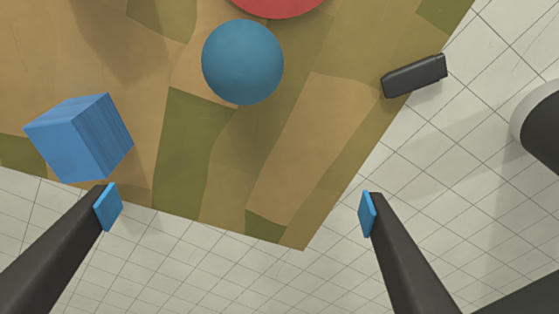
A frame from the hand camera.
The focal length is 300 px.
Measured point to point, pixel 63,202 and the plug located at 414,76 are thirty-seven centimetres apart.
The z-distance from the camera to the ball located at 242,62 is eighteen centimetres.
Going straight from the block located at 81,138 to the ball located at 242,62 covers thirteen centimetres.
